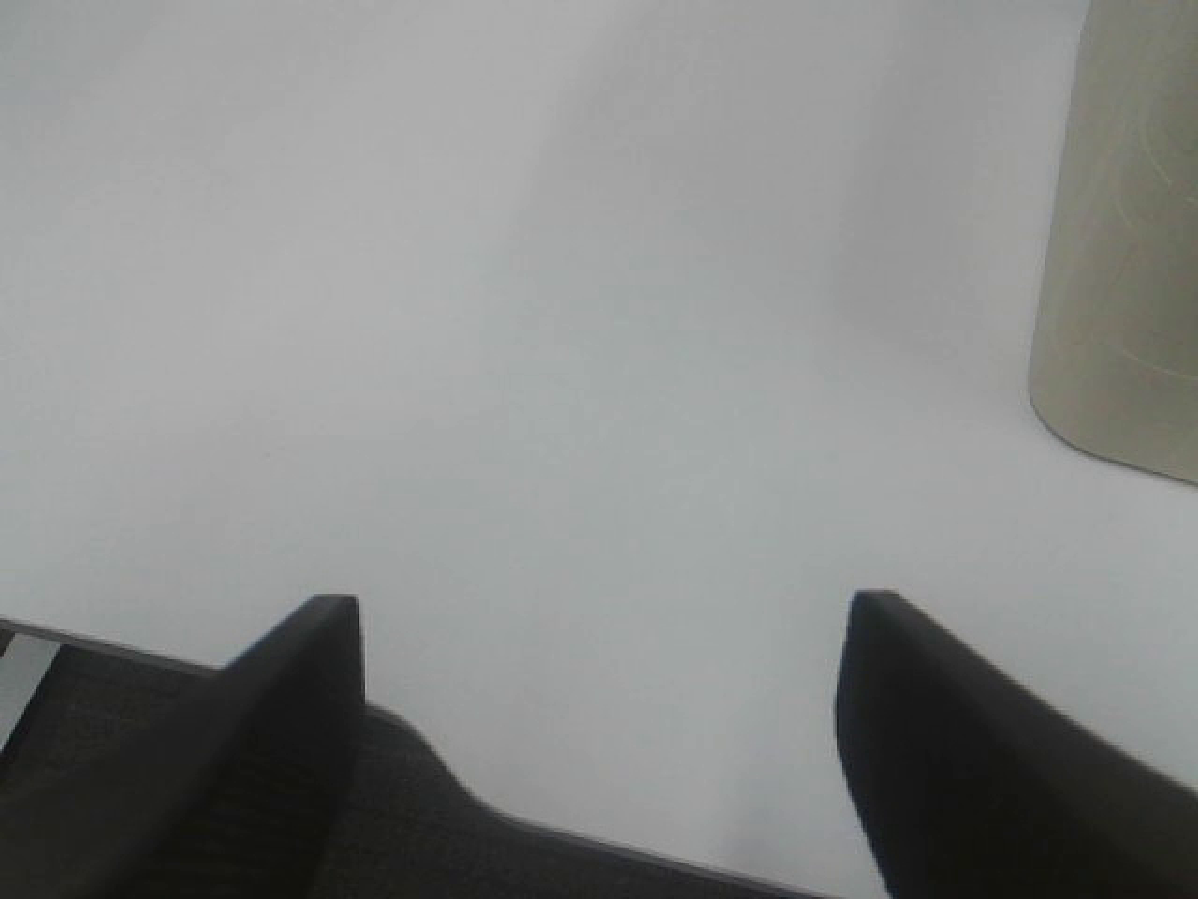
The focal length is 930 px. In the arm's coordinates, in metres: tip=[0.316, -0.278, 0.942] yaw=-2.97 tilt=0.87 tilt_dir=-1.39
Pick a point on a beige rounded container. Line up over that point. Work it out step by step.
Beige rounded container: at (1133, 246)
Going straight down, the gripper lands at: (591, 827)
Gap right in the picture ≈ 0.167 m
Gap up in the picture ≈ 0.156 m
Picture right, in the arm's axes = (cos(yaw), sin(yaw)) = (cos(-2.97), sin(-2.97)) = (-0.985, -0.171)
Picture up, in the arm's axes = (-sin(yaw), cos(yaw)) = (0.171, -0.985)
Move = gap right · picture right + gap up · picture up = 0.167 · (-0.985, -0.171) + 0.156 · (0.171, -0.985) = (-0.138, -0.182) m
Goal = tip + move = (0.316, -0.278) + (-0.138, -0.182) = (0.178, -0.460) m
Length of the move = √((-0.138)² + (-0.182)²) = 0.228 m
Lined up already (within 0.02 m)? 0.228 ≥ 0.02, so no
